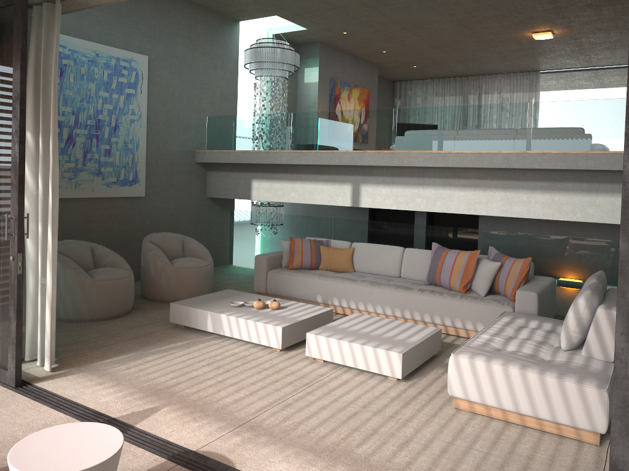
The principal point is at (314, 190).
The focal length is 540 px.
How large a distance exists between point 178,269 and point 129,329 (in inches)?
49.8

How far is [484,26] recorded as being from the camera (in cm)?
939

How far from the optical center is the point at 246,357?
4.78 m

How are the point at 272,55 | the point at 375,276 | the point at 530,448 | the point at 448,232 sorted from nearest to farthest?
the point at 530,448, the point at 375,276, the point at 448,232, the point at 272,55

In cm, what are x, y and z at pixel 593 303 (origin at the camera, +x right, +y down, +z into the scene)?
(200, 82, 390)

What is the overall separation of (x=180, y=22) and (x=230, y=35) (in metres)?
1.15

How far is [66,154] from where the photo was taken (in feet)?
22.6

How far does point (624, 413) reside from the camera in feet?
6.53

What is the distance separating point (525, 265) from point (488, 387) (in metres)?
2.20

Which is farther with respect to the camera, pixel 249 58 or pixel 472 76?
pixel 472 76

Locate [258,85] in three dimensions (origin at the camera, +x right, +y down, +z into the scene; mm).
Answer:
(-986, -1855, 9625)

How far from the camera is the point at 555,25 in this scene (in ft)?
30.3

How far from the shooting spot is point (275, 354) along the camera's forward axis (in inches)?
192

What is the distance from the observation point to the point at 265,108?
956 cm

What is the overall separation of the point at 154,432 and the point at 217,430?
381mm

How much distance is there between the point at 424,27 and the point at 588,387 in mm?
7469

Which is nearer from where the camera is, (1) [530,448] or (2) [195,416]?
(1) [530,448]

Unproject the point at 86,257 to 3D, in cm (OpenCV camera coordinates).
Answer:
(-259, 77, 618)

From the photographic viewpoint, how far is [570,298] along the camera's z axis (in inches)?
258

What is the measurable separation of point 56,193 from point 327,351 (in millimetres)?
2574

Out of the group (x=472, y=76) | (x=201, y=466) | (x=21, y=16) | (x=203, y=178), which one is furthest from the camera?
(x=472, y=76)

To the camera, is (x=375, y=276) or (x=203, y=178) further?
(x=203, y=178)

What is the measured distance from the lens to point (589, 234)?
24.5ft
